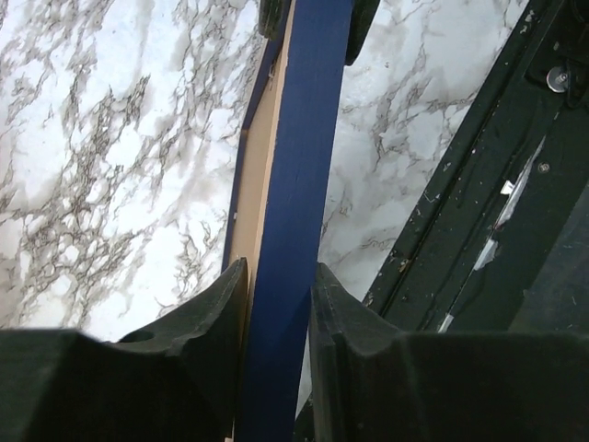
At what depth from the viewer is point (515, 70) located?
40.2cm

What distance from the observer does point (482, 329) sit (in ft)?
1.30

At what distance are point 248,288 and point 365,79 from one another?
14.55 inches

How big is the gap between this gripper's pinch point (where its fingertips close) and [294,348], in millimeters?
40

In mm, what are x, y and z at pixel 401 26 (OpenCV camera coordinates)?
(124, -235, 422)

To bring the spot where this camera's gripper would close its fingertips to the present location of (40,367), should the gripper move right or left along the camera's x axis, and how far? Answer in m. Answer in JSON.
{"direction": "left", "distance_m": 0.016}

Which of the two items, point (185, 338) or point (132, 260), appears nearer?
point (185, 338)

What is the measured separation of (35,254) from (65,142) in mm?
158

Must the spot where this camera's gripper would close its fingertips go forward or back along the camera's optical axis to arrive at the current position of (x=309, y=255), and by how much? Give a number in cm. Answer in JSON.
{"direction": "back", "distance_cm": 3.5}

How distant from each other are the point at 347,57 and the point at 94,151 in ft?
1.47

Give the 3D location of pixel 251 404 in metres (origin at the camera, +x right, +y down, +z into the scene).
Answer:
(-0.014, 0.056, 0.112)

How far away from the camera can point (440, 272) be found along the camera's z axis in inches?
16.04

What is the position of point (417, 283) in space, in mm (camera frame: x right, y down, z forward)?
(138, 66, 412)

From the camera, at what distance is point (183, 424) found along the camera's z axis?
6.2cm

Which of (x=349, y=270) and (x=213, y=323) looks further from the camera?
(x=349, y=270)

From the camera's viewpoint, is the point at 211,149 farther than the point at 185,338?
Yes

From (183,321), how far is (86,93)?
51.1 centimetres

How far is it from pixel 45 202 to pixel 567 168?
0.64m

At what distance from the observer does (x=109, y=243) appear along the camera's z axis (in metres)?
0.47

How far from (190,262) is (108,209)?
0.439ft

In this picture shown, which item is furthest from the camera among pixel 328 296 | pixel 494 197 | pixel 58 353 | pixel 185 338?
pixel 494 197

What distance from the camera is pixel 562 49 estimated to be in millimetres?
390

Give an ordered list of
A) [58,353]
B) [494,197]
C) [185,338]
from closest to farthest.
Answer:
[58,353] < [185,338] < [494,197]

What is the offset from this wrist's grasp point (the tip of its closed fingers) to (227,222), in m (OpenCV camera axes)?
(-0.078, -0.022, 0.289)

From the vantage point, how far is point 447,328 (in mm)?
400

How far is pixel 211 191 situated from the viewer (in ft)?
1.48

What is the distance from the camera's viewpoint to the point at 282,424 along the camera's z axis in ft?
0.38
